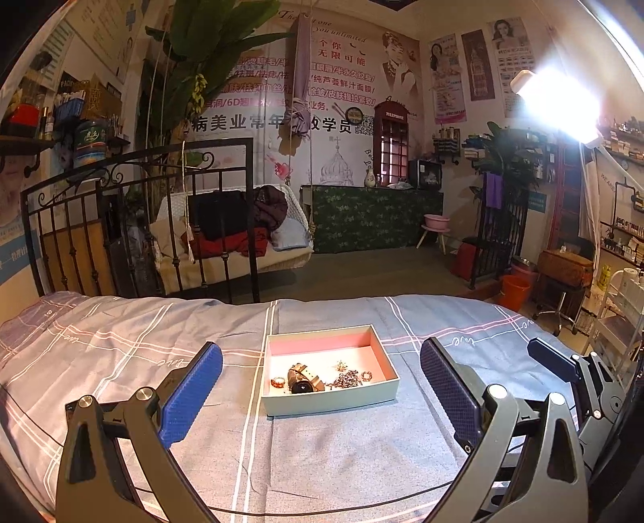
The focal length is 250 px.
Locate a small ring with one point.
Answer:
(366,376)

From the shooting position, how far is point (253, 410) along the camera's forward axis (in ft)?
1.066

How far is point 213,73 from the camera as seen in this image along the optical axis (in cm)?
162.1

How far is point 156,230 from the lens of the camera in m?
1.418

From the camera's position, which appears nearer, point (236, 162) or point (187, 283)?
point (187, 283)

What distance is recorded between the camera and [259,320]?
21.84 inches

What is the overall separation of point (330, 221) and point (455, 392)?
2.577 m

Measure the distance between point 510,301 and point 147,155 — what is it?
262.0 centimetres

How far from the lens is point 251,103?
7.256ft

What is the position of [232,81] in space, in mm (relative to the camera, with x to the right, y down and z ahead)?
(-1001, -2121, 2019)

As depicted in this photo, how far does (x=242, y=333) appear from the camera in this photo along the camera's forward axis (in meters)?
0.517

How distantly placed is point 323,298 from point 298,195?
151.8 cm

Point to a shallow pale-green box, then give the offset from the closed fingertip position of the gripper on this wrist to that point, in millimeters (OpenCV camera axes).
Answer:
(328, 402), offset (9, 153, 187)

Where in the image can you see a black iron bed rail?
(141, 225)

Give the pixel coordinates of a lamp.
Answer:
(560, 101)

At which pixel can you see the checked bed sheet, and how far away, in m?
(322, 463), 0.237 m

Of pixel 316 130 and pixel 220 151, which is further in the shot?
pixel 316 130

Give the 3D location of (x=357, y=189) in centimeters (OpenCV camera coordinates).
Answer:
(38.9, -89.4, 259.8)

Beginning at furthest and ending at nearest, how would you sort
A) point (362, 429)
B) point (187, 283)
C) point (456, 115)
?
point (456, 115), point (187, 283), point (362, 429)

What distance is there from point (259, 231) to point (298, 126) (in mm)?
1305

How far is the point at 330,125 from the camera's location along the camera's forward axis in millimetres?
2639

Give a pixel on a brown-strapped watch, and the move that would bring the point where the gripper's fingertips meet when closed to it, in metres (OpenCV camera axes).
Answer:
(305,378), offset (-0.024, 0.122, 0.206)

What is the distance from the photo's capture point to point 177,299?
0.626m
